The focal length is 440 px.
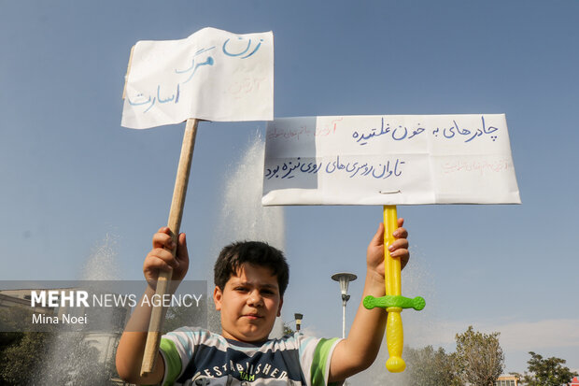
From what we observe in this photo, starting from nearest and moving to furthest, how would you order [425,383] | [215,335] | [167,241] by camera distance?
[167,241] < [215,335] < [425,383]

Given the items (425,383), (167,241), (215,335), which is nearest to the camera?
(167,241)

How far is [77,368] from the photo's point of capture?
2423 cm

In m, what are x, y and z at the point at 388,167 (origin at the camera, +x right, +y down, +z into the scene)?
(0.66, -0.17, 2.92)

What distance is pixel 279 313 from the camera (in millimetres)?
2697

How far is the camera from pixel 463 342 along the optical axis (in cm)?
2658

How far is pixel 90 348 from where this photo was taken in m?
25.1

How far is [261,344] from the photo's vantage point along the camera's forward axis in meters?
2.61

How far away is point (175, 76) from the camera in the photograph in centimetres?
298

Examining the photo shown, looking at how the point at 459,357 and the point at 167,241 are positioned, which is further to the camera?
the point at 459,357

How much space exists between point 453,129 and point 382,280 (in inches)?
46.4

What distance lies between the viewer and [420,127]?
9.93ft

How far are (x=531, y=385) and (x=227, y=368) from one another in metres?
50.8

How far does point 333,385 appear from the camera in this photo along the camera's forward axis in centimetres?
256

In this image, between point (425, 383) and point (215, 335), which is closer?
point (215, 335)

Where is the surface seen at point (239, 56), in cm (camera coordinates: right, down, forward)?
(-34, -93, 300)

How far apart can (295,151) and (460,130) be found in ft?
3.73

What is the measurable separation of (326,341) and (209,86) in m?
1.78

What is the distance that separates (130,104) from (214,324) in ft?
47.9

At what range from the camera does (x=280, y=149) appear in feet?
9.91

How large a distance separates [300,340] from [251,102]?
5.07 ft

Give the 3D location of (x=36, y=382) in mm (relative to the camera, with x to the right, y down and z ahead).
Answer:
(-14917, 11195, 25859)
